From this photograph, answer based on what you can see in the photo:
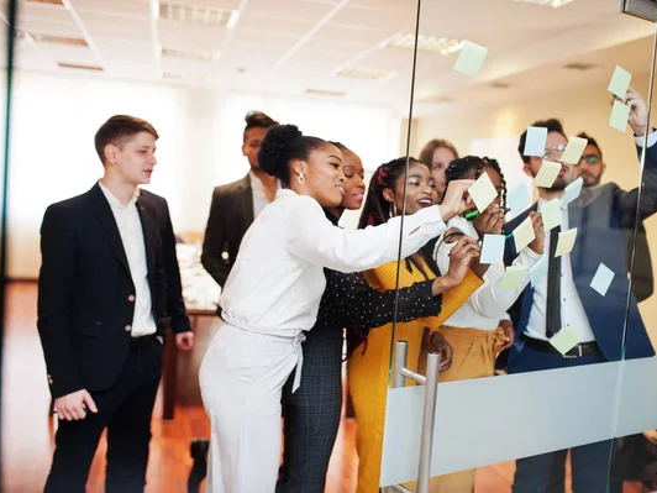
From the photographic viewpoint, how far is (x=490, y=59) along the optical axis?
1.77 meters

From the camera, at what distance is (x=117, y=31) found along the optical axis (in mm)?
2796

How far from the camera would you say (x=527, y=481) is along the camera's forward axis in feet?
6.93

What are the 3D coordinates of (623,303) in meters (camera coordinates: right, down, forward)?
(1.03, 0.20, 2.25)

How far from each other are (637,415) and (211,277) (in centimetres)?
189

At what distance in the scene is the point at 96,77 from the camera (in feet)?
8.36

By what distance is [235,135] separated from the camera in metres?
3.00

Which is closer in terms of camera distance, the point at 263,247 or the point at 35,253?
the point at 263,247

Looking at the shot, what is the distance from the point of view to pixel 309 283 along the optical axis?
193cm

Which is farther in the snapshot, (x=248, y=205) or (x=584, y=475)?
(x=248, y=205)

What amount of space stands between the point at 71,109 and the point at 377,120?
3.82 feet

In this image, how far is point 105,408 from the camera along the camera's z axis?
2246mm

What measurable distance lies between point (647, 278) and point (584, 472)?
72 cm

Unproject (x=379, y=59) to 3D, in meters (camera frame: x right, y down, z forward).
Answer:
(0.25, -0.92, 3.21)

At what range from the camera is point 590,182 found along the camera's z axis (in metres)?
2.03

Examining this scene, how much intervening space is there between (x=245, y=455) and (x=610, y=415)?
1.32m

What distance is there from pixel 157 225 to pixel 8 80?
0.70 metres

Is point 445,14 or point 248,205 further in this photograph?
point 248,205

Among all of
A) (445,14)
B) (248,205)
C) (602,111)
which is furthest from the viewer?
(248,205)

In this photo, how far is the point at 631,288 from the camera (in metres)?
2.27

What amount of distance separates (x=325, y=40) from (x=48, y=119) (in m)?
2.08

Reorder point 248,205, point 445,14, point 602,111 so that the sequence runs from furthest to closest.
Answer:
1. point 248,205
2. point 602,111
3. point 445,14

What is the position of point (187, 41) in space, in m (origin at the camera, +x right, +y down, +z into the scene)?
(-0.71, -1.03, 3.29)
